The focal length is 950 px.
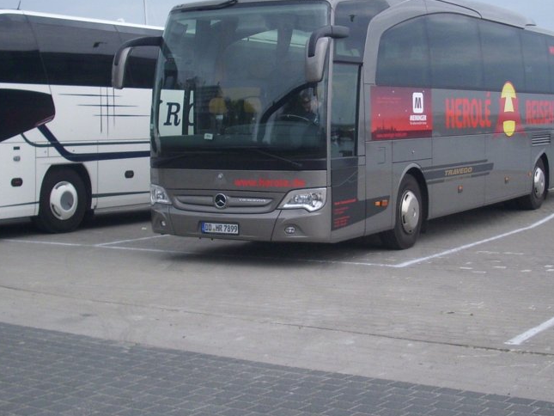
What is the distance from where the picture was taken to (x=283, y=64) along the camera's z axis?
1189 cm

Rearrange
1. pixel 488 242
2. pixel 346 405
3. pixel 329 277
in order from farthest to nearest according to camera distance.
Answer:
pixel 488 242
pixel 329 277
pixel 346 405

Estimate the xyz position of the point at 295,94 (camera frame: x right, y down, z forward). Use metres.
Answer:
(0.23, -1.42, 11.85)

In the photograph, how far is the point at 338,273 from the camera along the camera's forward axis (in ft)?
39.5

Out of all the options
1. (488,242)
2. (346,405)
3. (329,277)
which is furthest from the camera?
(488,242)

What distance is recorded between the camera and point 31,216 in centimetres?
1631

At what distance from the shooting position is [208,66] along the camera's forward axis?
12.4m

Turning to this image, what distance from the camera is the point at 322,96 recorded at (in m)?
11.9

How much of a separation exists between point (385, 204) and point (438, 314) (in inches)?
161

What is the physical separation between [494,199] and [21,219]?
9.49 metres

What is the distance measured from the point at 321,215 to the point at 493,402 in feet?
19.2

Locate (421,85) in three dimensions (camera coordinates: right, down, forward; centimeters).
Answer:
(220, -187, 1430)

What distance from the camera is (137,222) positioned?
19342 mm

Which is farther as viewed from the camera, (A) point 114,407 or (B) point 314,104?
(B) point 314,104

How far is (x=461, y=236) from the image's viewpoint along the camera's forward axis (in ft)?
51.7

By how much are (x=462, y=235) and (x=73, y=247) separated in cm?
637

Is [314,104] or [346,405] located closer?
[346,405]

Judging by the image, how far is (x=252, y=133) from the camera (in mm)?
12052

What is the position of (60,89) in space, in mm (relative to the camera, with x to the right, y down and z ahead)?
(-3691, -2023, 16389)

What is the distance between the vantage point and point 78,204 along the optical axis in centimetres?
1707

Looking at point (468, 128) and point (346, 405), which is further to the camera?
point (468, 128)

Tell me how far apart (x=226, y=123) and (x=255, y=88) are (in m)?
0.62

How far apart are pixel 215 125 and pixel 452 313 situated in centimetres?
446
